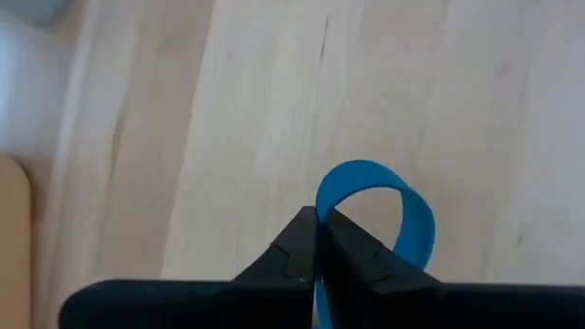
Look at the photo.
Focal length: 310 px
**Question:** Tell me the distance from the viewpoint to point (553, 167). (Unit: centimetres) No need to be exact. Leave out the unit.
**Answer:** 16

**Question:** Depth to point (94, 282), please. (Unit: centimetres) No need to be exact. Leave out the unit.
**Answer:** 20

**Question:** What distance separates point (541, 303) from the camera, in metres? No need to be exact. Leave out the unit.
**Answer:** 0.03

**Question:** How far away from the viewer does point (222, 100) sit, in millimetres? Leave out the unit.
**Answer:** 190

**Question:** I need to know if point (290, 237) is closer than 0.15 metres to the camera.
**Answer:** yep

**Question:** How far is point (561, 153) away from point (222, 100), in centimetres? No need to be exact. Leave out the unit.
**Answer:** 19

